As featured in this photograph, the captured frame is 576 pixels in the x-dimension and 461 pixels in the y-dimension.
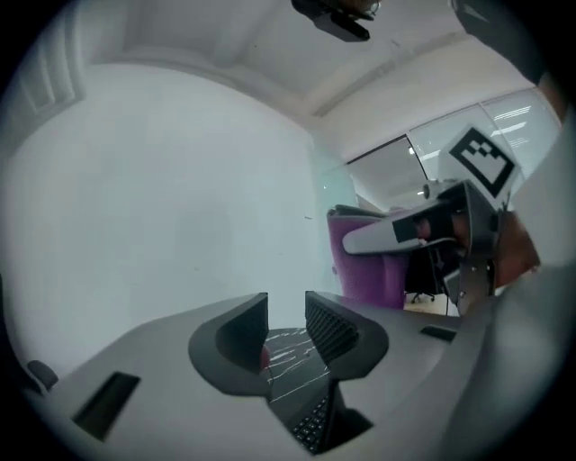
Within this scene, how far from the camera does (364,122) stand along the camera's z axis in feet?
5.144

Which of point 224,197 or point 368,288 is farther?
point 224,197

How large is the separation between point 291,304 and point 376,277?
80.4cm

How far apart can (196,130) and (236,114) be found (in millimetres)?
362

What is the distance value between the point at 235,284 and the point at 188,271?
23.0cm

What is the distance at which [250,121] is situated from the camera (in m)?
0.876

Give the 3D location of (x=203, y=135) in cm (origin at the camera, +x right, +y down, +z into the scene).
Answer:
(-49.6, -55.5, 63.3)

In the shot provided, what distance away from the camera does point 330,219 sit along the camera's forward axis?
6.13 inches

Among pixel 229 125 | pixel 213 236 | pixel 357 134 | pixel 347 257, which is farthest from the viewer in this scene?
pixel 357 134

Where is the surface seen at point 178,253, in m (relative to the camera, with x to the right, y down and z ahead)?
(-0.480, 0.106, 0.499)

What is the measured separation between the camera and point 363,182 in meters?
2.666

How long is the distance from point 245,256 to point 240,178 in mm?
453

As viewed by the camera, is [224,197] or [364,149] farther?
[364,149]

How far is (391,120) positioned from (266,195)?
7.037 ft

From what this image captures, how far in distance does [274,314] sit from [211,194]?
0.750 m

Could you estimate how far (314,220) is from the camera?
3.612ft

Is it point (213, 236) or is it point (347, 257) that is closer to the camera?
point (347, 257)

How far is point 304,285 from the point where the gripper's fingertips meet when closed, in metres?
0.856

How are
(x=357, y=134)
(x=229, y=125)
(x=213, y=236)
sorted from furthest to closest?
(x=357, y=134), (x=229, y=125), (x=213, y=236)

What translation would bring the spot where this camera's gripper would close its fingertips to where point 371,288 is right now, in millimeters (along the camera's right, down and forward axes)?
(74, 5, 5)

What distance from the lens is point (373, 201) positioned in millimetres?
3193

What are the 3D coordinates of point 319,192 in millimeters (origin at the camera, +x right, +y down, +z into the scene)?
(302, -350, 1236)

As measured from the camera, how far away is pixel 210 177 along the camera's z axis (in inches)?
25.25

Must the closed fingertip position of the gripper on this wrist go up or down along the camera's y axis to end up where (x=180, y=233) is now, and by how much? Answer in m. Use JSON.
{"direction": "up", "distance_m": 0.034}

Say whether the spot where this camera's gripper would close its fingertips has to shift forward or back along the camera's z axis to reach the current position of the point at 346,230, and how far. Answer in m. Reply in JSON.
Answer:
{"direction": "forward", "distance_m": 0.033}

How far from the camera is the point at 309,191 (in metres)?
1.137

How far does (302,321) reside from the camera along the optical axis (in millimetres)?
800
